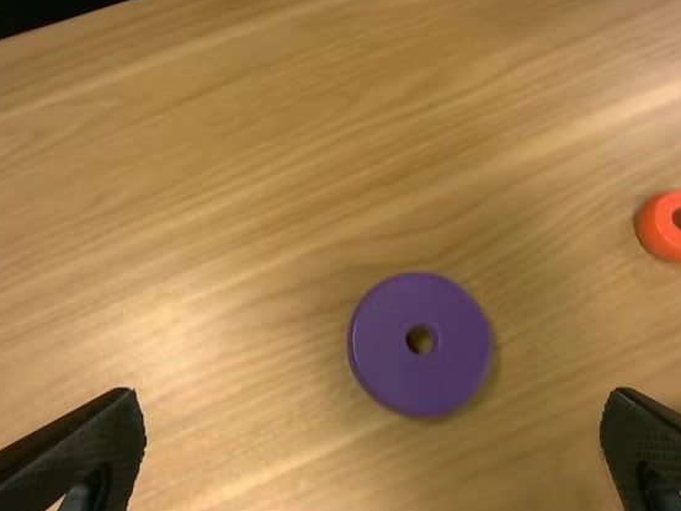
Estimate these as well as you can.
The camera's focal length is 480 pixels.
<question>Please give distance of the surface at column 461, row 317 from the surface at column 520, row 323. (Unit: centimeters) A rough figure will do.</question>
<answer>4cm</answer>
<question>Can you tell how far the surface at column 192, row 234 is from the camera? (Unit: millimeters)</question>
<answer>About 299mm from the camera.</answer>
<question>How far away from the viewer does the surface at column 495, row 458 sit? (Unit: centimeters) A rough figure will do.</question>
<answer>Roughly 25cm.</answer>
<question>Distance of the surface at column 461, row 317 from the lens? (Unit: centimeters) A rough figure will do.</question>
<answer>About 25cm.</answer>
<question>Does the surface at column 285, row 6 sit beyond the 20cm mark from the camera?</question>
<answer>Yes.</answer>
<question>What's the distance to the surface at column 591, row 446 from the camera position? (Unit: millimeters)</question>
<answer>Estimated at 247mm.</answer>
